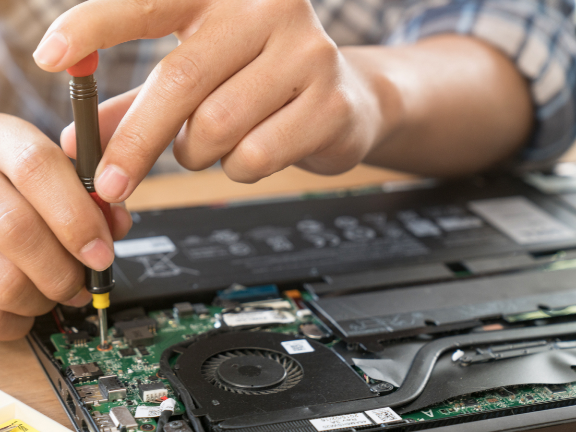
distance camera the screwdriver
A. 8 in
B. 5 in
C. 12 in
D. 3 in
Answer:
C
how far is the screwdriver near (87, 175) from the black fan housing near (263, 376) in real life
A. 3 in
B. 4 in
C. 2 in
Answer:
B
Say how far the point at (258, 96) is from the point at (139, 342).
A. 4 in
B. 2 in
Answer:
A
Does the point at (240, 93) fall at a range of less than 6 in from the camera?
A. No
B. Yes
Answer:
A
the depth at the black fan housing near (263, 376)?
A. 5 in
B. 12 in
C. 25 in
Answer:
B
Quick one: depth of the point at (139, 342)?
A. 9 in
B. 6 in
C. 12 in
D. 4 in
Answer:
C
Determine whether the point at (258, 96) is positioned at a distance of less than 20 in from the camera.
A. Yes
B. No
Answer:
A
